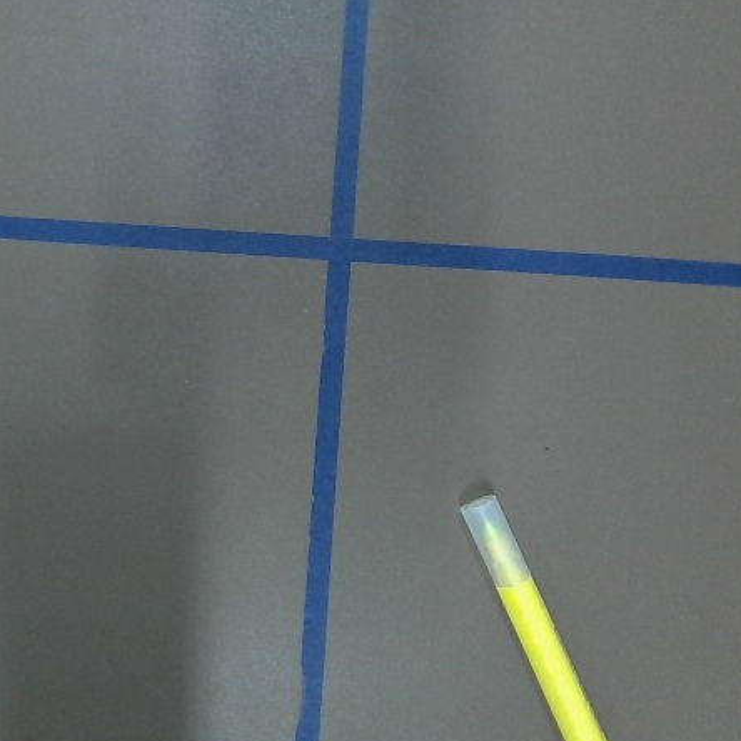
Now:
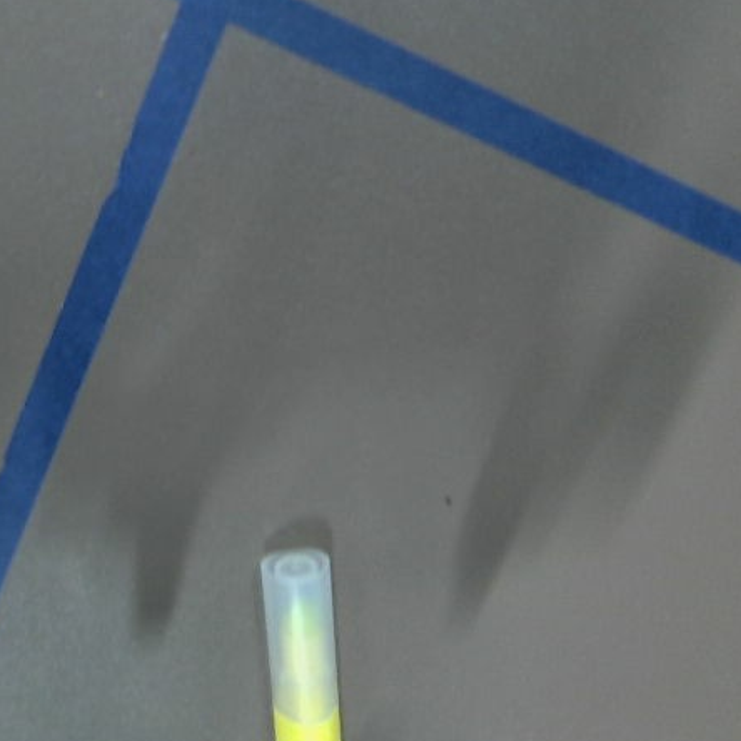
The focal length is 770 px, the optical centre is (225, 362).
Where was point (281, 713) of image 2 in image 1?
[500, 586]
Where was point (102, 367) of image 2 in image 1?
[346, 434]
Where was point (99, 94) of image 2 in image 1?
[305, 311]
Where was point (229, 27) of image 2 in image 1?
[353, 263]
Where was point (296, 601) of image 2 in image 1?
[485, 519]
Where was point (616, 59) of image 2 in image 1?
[533, 211]
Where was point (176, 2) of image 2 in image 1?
[325, 261]
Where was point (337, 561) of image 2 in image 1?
[501, 498]
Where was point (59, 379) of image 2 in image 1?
[327, 447]
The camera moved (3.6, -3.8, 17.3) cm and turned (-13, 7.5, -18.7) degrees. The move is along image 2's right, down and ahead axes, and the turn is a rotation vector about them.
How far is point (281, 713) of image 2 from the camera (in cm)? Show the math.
Same point in image 1: (500, 586)
Lens distortion: small
Corrected for the turn = (500, 586) rotated by (13, -7.5, 18.7) degrees = (330, 458)
Shift in y = 458 - 713 = -255 px
Pixels from centre = 458 - 362 = 96 px
Depth = (focal length × move down - pixels from centre × move ahead) / shift = (770 × (-3.8) - 96 × 17.3) / (-255) = (-2926 - 1660.8) / (-255) = -4586.8 / (-255) = 18.0 cm
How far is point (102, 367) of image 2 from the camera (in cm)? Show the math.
Same point in image 1: (346, 434)
Lens distortion: small
Corrected for the turn = (346, 434) rotated by (13, -7.5, 18.7) degrees = (245, 280)
Shift in x = 245 - 102 = 143 px
Pixels from centre = 245 - 225 = 20 px
Depth = (focal length × move right - pixels from centre × move ahead) / shift = (770 × 3.6 - 20 × 17.3) / 143 = (2772 - 346) / 143 = 2426 / 143 = 17.0 cm
